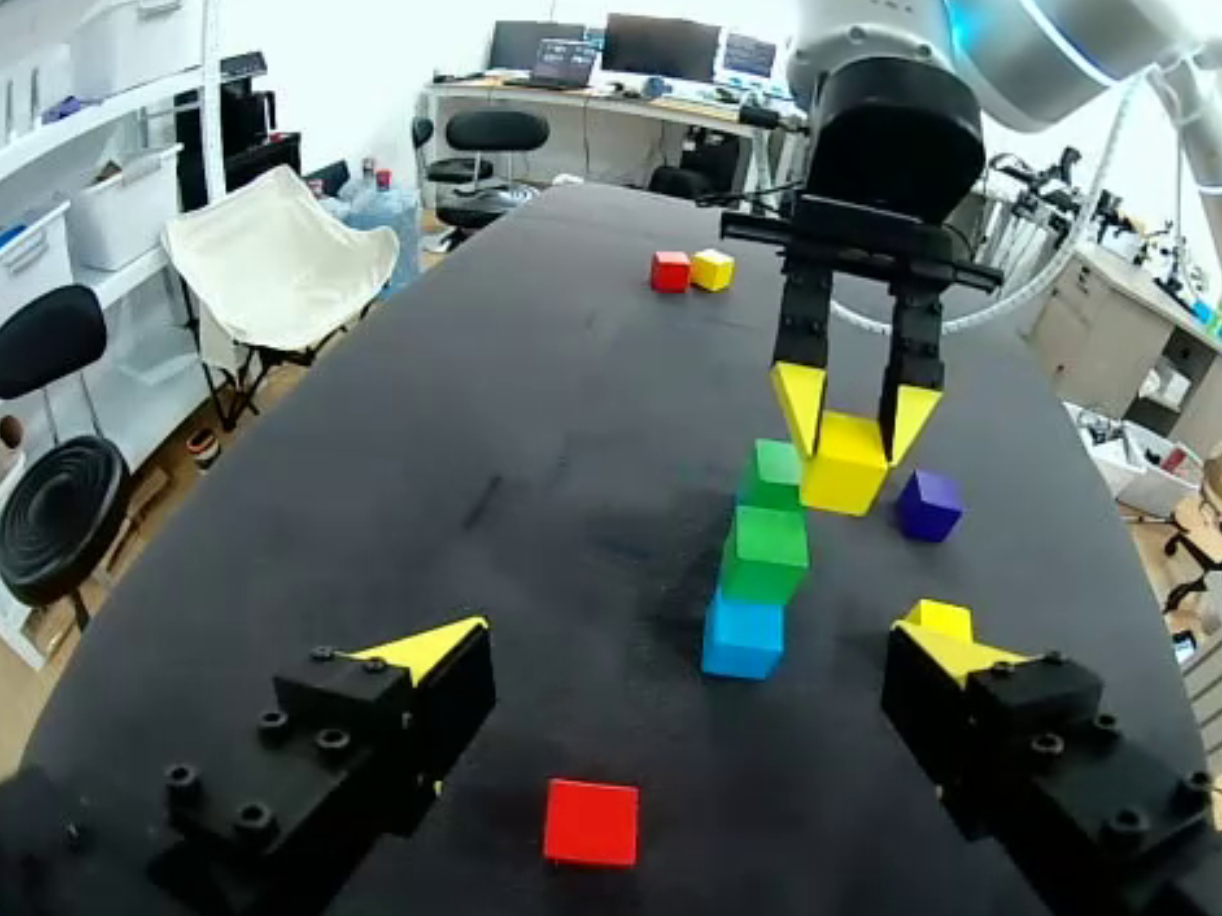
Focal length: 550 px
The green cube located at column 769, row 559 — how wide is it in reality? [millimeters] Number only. 35
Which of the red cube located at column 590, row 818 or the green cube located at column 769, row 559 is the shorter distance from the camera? red cube
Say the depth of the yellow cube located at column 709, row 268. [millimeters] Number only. 527
